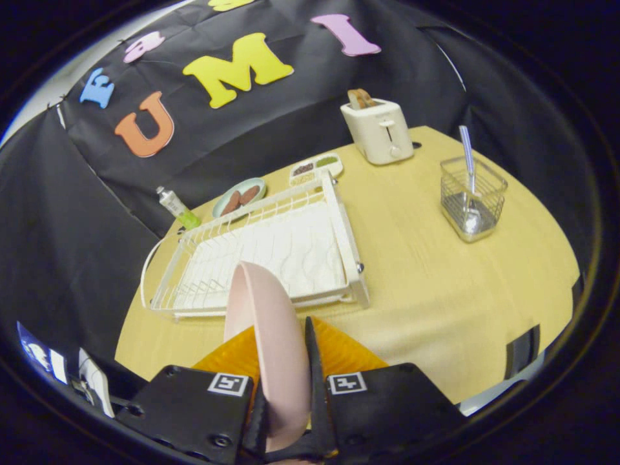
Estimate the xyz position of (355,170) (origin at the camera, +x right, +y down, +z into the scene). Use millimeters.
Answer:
(126, -192, 537)

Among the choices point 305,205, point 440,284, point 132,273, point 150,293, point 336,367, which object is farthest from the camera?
point 132,273

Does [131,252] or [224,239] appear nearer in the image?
[224,239]

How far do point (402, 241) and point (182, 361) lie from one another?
1.658ft

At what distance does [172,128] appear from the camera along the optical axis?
0.59 meters

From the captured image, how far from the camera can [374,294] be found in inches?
10.98

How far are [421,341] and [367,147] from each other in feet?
1.54

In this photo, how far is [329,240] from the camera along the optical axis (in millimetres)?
359

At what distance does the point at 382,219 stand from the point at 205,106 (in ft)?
2.51

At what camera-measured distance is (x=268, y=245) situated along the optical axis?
41.3 cm

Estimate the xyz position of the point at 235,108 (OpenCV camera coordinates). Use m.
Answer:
(-0.262, -0.532, 0.603)

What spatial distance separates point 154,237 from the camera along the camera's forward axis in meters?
0.87

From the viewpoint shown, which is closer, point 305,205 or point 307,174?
point 305,205

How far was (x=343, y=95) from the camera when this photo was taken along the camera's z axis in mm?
595

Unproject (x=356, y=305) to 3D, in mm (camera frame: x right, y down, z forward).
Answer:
(69, 119, 276)

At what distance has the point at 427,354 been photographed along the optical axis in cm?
17.8

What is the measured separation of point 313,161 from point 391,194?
0.34m

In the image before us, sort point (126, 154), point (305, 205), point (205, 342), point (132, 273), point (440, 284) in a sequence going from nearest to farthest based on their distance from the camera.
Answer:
point (440, 284)
point (205, 342)
point (305, 205)
point (126, 154)
point (132, 273)

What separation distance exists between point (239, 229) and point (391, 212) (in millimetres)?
354

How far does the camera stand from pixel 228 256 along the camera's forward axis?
441mm

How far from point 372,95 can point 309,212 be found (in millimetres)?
626

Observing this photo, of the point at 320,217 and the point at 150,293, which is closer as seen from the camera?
the point at 320,217

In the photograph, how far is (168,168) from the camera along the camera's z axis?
0.71 meters
